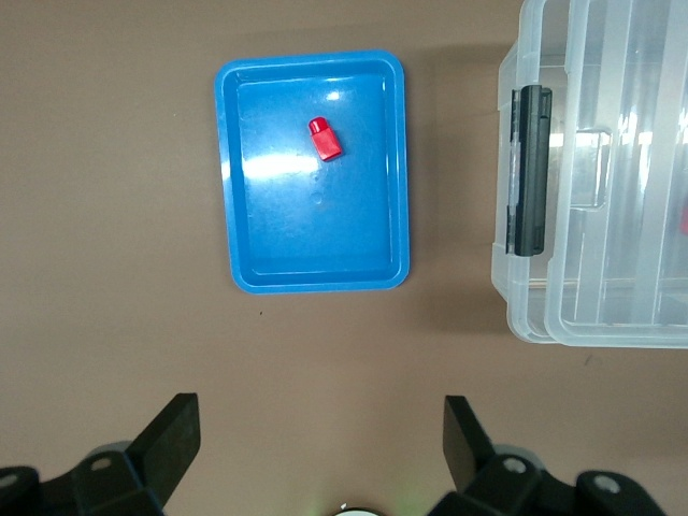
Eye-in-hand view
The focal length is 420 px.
[request] Camera distance of point column 37, row 348 in millimetres?
[reply] Somewhere near 686 millimetres.
[request] farther from camera: the red block at column 326, row 139 or point column 313, row 374?
[reply] The more distant is point column 313, row 374.
[request] Where along the depth axis is point column 68, row 192, counting from the camera in millimetres?
[reply] It's roughly 639 millimetres from the lens.
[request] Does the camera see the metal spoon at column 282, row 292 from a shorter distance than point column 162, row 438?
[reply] The camera can't see the metal spoon from here.
[request] Point to the shallow blue tray.
[reply] column 312, row 238
